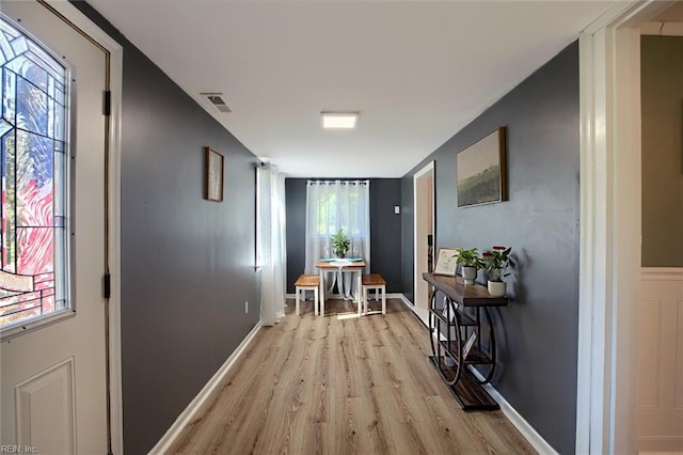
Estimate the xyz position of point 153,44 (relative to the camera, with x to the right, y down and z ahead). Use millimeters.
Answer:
(-937, -911, 1508)

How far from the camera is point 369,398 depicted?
7.65ft

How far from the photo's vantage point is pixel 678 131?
159 centimetres

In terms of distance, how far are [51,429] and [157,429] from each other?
75 cm

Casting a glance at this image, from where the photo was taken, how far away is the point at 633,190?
51.4 inches

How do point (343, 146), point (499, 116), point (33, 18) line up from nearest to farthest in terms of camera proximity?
point (33, 18)
point (499, 116)
point (343, 146)

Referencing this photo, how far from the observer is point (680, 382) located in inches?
64.4

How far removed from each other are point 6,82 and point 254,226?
9.40ft

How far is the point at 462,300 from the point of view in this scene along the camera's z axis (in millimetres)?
2041

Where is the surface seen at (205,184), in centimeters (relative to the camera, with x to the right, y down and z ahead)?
(-106, -34, 236)

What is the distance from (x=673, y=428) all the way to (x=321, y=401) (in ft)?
6.80

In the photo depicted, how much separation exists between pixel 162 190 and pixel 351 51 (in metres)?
1.32

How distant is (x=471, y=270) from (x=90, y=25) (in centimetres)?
261

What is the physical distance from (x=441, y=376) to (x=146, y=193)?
2.61m

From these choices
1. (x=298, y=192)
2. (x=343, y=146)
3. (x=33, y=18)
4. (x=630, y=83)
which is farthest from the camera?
(x=298, y=192)

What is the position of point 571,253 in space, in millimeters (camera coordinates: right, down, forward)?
(1149, 131, 1515)

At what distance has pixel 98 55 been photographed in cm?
131

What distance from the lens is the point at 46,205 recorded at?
43.3 inches

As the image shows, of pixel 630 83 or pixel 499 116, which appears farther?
pixel 499 116

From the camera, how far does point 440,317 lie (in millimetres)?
2635

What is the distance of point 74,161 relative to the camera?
47.1 inches

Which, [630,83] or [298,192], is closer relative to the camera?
[630,83]
